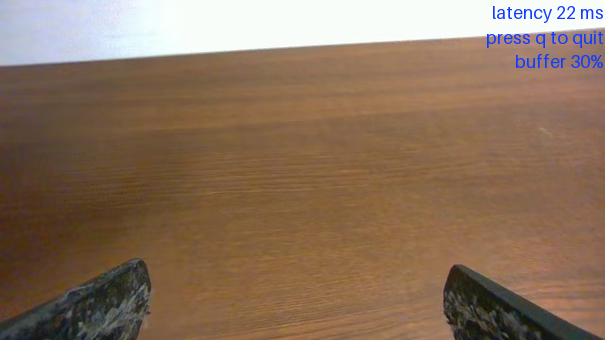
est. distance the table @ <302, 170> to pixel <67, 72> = 393 mm
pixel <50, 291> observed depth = 302 mm
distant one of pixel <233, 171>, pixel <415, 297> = Pixel <233, 171>
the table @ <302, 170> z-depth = 374 mm
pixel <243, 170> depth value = 373 mm
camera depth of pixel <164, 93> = 436 mm
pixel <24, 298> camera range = 299 mm
